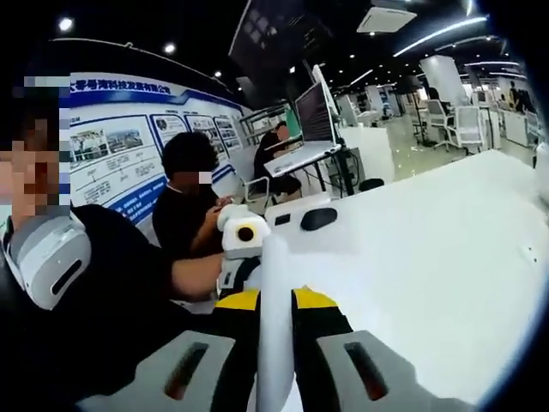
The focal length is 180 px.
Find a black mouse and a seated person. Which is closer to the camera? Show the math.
Black mouse: pixel (319, 217), depth ≈ 46.7 cm
Seated person: pixel (192, 201), depth ≈ 75.8 cm
Comparison: 46.7 < 75.8
Closer to the camera: black mouse
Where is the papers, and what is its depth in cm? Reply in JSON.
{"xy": [275, 342], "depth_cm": 7.2}
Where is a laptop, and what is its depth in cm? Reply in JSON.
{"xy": [310, 130], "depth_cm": 75.3}
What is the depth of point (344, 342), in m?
0.053
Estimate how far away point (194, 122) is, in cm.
244.9
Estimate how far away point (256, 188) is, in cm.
211.1
